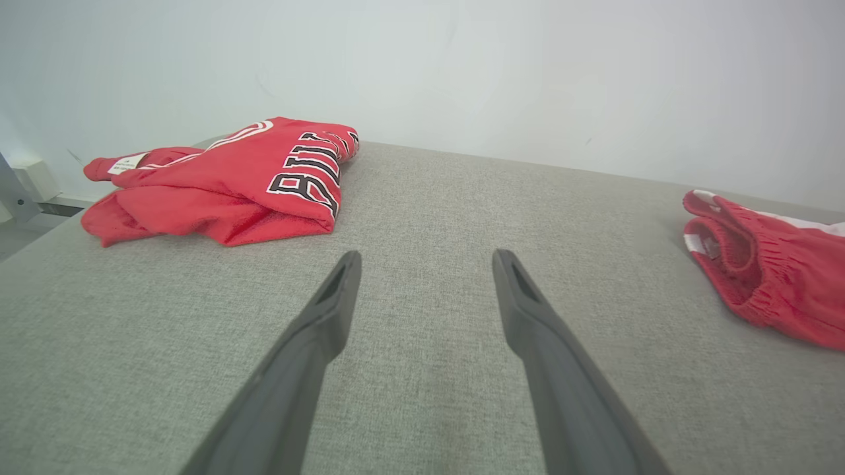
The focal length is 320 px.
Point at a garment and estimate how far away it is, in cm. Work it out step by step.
Location: (245, 192)
Endpoints: (96, 203), (339, 170)
Apparent span = √((339 − 96)² + (203 − 170)²) = 245 px
Physical span ≈ 19.1 cm
Depth = focal length × physical span ÷ apparent span = 320 × 19.1 ÷ 245 = 24.9 cm
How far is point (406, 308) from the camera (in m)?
0.199
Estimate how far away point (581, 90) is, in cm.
51.0
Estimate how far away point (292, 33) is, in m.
0.497
